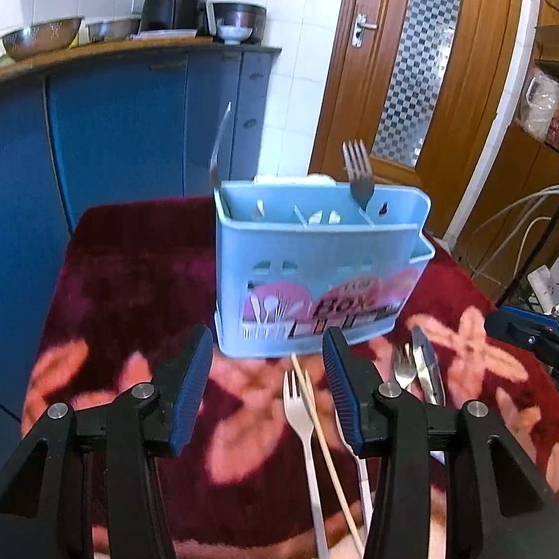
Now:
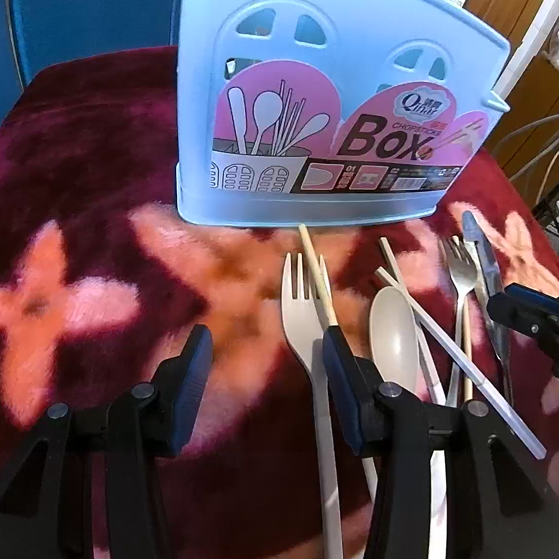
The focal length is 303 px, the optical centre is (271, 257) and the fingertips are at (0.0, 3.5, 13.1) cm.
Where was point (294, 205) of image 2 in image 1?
[291, 343]
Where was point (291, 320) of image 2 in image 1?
[289, 410]
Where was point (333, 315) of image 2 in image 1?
[314, 406]
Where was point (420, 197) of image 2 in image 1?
[377, 323]
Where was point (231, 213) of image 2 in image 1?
[254, 350]
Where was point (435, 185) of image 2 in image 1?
[385, 315]
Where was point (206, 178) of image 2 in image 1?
[239, 334]
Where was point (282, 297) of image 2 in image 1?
[284, 398]
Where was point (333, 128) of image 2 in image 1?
[307, 307]
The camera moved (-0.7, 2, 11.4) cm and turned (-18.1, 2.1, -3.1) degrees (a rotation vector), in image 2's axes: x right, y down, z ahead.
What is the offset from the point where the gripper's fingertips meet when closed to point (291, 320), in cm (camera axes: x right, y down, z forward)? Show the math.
Same point in image 1: (289, 410)
Lens distortion: too large to triangulate
Depth by eye ≈ 13.7 cm
Right of the camera = (x − centre x) × depth ÷ focal length = (291 − 271) × 13.7 ÷ 303 = 0.9 cm
Down from the camera = (y − centre y) × depth ÷ focal length = (320 − 257) × 13.7 ÷ 303 = 2.8 cm
From the fingertips = (right, down, depth) − fingertips = (0.9, 2.8, 13.7) − (0.0, 3.5, 13.1) = (0.9, -0.7, 0.6) cm
Is that point where the fingertips would close? maybe
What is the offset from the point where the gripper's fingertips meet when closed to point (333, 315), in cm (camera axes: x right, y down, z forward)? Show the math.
Same point in image 1: (314, 406)
Lens distortion: too large to triangulate
Depth by eye ≈ 13.5 cm
Right of the camera = (x − centre x) × depth ÷ focal length = (333 − 271) × 13.5 ÷ 303 = 2.8 cm
Down from the camera = (y − centre y) × depth ÷ focal length = (315 − 257) × 13.5 ÷ 303 = 2.6 cm
From the fingertips = (right, down, depth) − fingertips = (2.8, 2.6, 13.5) − (0.0, 3.5, 13.1) = (2.8, -0.9, 0.4) cm
Is that point where the fingertips would close? maybe
